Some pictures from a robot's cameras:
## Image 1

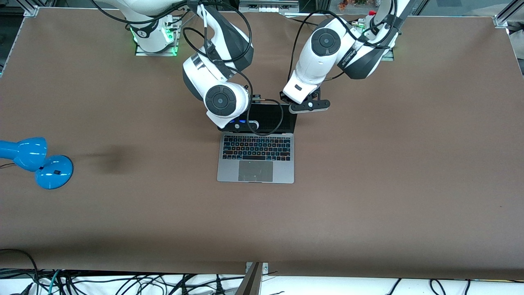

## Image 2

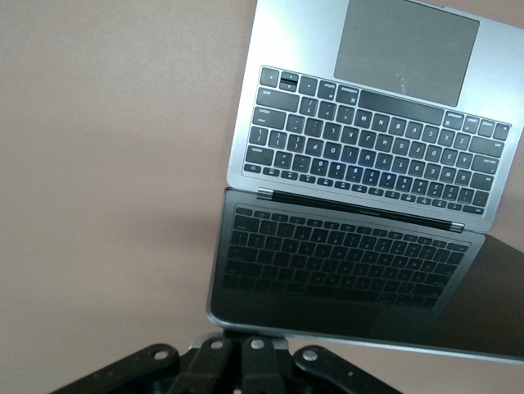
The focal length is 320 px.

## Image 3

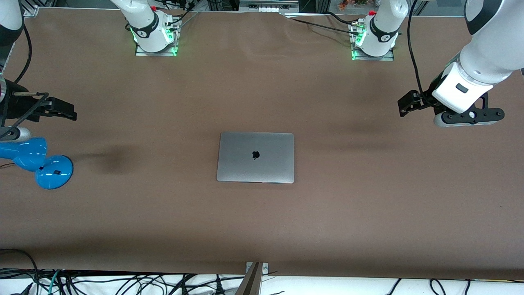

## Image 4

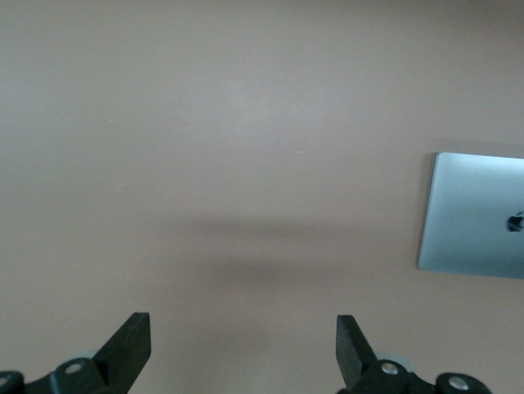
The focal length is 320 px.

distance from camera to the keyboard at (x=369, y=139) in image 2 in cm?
Approx. 32.1 centimetres.
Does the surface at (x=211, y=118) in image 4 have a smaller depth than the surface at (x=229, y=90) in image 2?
No.
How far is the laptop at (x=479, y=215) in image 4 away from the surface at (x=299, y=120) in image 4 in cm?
Approx. 35.3 centimetres.
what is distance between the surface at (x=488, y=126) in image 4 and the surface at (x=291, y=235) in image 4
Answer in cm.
Approx. 38.2 centimetres.
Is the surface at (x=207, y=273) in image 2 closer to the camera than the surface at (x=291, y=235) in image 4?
Yes.
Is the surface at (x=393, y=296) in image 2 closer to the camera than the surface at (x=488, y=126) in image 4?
Yes.
